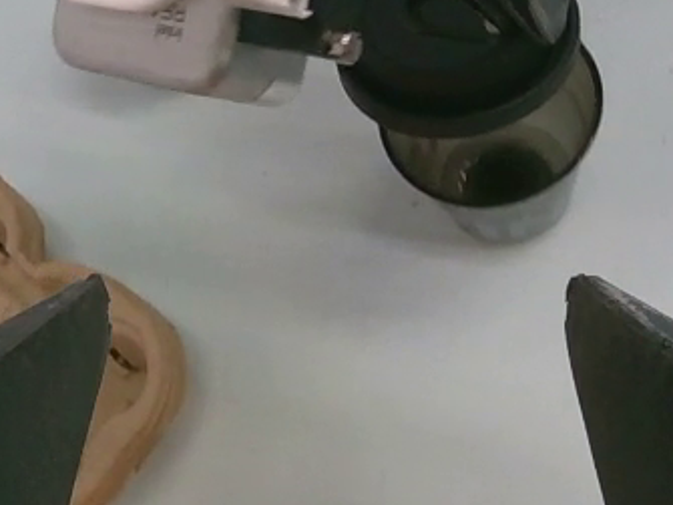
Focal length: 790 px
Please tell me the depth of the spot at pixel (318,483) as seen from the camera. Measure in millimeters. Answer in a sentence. Relative to the camera, the spot at pixel (318,483) sits at a depth of 375 millimeters.
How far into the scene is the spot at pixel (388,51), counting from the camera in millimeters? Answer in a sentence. The spot at pixel (388,51) lies at roughly 276 millimeters from the camera.
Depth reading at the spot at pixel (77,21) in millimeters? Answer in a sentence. The image puts the spot at pixel (77,21) at a depth of 128 millimeters.
